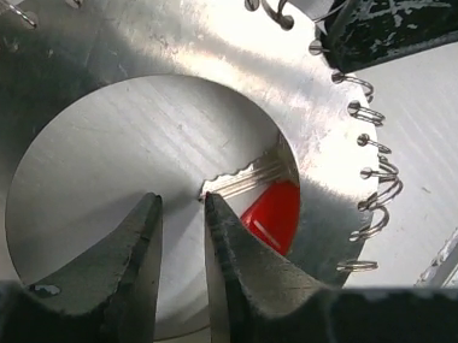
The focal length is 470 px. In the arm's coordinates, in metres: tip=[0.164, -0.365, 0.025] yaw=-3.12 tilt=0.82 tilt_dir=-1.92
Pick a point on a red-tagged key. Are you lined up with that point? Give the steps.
Red-tagged key: at (271, 218)
Where the gripper would land if lowered straight down: (177, 196)
Error right in the picture ≈ 0.032 m
Error up in the picture ≈ -0.009 m
Picture right, in the arm's axes = (cos(yaw), sin(yaw)) = (cos(-3.12), sin(-3.12)) = (-1.000, -0.022)
Picture up, in the arm's axes = (-sin(yaw), cos(yaw)) = (0.022, -1.000)
Move = error right × picture right + error up × picture up = 0.032 × (-1.000, -0.022) + (-0.009) × (0.022, -1.000) = (-0.032, 0.008) m
Target = tip + move = (0.164, -0.365) + (-0.032, 0.008) = (0.132, -0.357) m
Length of the move = √((-0.032)² + 0.008²) = 0.033 m
Lined up (within 0.02 m)? 0.033 ≥ 0.02, so no
